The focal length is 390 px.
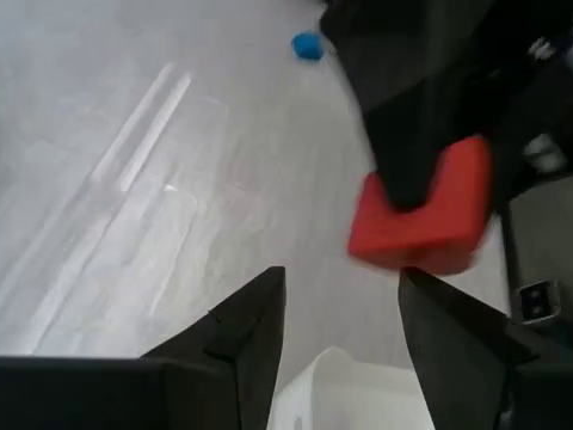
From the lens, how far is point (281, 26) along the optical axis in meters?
0.552

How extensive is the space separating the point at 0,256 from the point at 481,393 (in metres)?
0.315

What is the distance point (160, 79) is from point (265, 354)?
40.2 centimetres

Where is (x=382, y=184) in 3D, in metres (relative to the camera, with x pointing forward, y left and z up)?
(0.105, -0.026, 0.008)

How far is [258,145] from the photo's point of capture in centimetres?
41.9

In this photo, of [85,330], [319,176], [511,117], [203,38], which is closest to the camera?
[511,117]

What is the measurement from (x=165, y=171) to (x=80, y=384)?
341 mm

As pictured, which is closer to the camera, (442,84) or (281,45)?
(442,84)

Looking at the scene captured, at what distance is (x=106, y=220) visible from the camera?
1.034 feet

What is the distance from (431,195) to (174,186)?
293mm

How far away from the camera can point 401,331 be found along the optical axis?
36.2 centimetres

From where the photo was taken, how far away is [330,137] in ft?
1.535

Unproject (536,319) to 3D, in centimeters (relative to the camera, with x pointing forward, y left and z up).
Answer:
(38.4, -25.5, -10.6)

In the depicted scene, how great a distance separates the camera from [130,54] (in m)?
0.422

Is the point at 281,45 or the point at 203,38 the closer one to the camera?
the point at 203,38

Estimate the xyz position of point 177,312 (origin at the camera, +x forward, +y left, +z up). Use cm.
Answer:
(29.8, 8.4, -7.5)

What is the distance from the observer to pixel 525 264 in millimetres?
506

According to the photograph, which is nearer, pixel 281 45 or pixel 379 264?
pixel 379 264

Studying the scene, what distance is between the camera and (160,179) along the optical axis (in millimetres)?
354

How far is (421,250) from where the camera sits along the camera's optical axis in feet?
0.313

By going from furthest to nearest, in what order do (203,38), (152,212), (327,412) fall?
(203,38)
(152,212)
(327,412)

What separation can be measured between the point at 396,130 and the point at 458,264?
3.9cm

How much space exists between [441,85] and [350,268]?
0.291m
